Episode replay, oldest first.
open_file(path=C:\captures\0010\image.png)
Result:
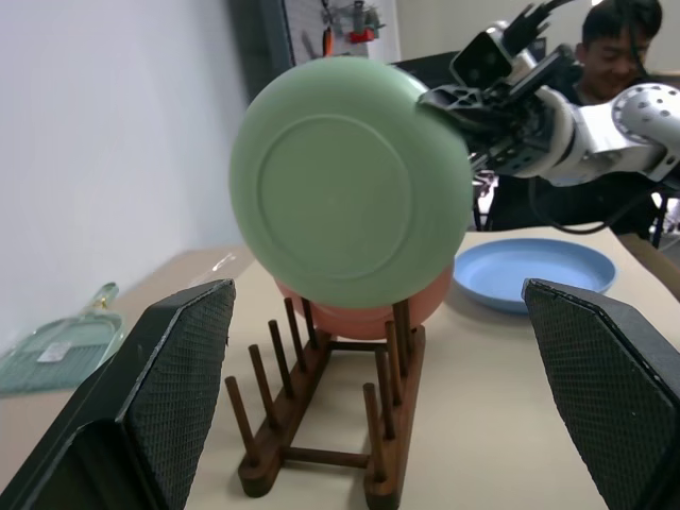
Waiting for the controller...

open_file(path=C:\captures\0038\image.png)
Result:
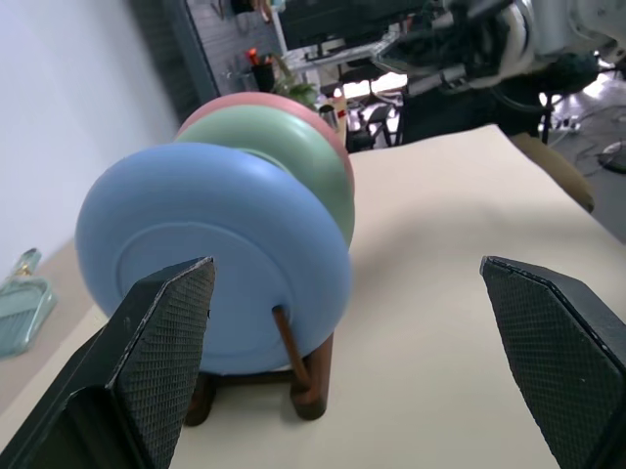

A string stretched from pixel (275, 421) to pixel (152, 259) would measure 6 inches.
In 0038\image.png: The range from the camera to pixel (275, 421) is 11 inches.
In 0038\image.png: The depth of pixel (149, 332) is 3 inches.
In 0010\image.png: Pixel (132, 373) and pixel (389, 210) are 9 inches apart.
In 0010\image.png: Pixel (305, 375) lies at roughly 15 inches from the camera.
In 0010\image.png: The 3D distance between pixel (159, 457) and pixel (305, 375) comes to 13 inches.
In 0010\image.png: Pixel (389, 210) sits 11 inches from the camera.
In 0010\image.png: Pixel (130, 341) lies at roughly 3 inches from the camera.
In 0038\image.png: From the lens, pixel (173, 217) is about 8 inches away.
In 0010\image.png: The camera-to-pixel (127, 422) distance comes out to 2 inches.
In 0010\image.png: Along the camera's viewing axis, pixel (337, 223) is 11 inches out.
